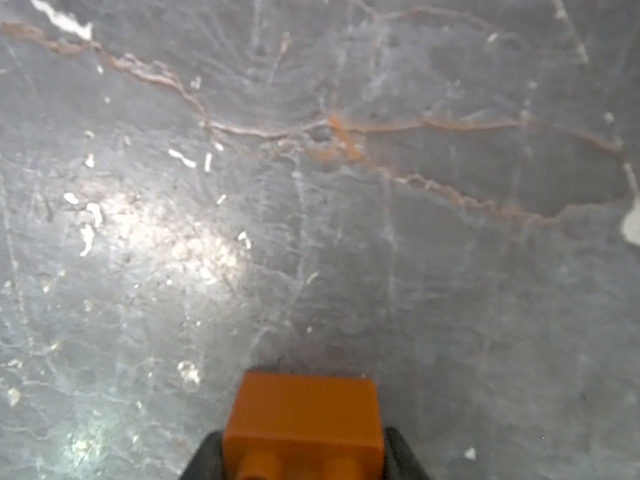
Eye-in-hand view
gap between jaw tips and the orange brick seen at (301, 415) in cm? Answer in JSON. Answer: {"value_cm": 1.6}
